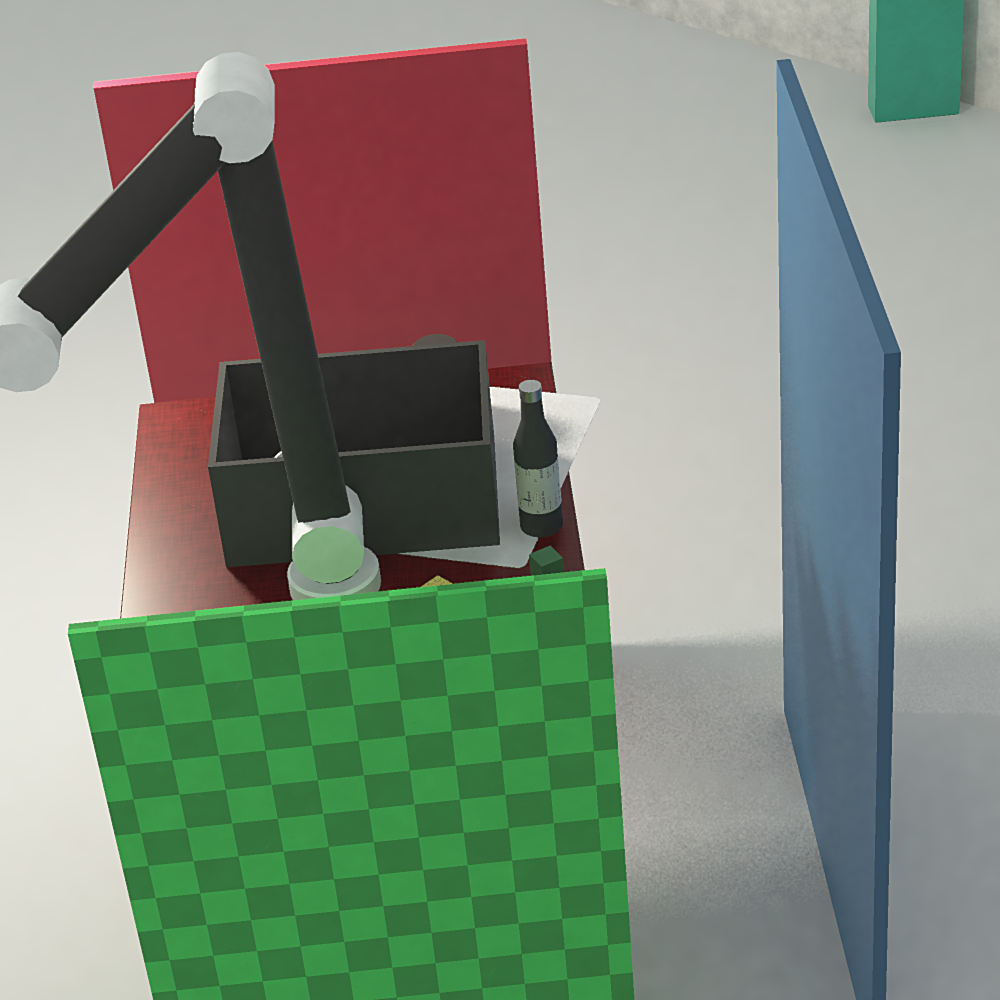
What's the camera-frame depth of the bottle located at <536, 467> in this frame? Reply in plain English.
That's 3.31m.
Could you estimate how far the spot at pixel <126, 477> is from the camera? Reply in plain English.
About 4.92m from the camera.
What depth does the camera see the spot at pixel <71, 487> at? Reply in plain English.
I'd estimate 4.90m.
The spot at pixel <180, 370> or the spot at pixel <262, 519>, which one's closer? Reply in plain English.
I'd say the spot at pixel <262, 519>.
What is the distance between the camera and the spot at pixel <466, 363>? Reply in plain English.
It's roughly 3.49m from the lens.
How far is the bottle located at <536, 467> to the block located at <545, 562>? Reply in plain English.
The distance is about 0.13m.
